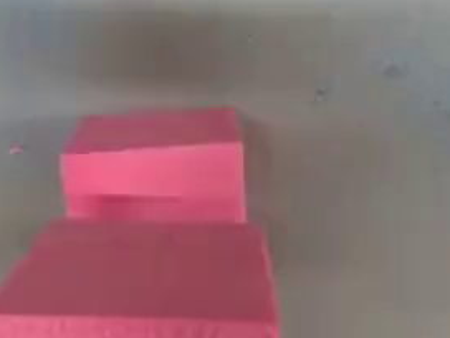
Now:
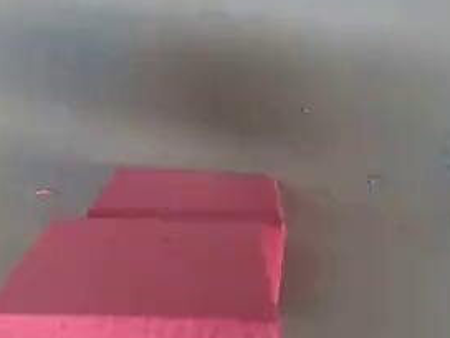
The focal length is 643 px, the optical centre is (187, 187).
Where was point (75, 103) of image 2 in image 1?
[33, 65]
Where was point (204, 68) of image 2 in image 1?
[149, 15]
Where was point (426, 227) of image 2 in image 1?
[371, 134]
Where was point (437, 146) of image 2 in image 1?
[371, 58]
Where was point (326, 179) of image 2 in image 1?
[276, 103]
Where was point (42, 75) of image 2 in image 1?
out of view
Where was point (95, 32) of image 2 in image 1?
out of view
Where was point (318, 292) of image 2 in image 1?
[283, 208]
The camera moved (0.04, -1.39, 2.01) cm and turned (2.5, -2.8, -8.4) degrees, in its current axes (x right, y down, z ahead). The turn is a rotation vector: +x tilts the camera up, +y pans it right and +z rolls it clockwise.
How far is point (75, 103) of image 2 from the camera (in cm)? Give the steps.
Match in image 1: (33, 65)
Lens distortion: small
Corrected for the turn = (33, 65) rotated by (-2.5, 2.8, 8.4) degrees = (84, 76)
Disparity in y = 76 - 103 = -27 px
Pixels from centre = 76 - 187 = -111 px
Depth = (focal length * move down - pixels from centre * move ahead) / disparity = (643 * (-1.39) - (-111) * 2.01) / (-27) = (-893.77 - (-223.11)) / (-27) = -670.66 / (-27) = 24.8 cm
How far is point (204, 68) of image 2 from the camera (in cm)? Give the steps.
Match in image 1: (149, 15)
Lens distortion: small
Corrected for the turn = (149, 15) rotated by (-2.5, 2.8, 8.4) degrees = (204, 43)
Disparity in y = 43 - 68 = -25 px
Pixels from centre = 43 - 187 = -144 px
Depth = (focal length * move down - pixels from centre * move ahead) / disparity = (643 * (-1.39) - (-144) * 2.01) / (-25) = (-893.77 - (-289.44)) / (-25) = -604.33 / (-25) = 24.2 cm
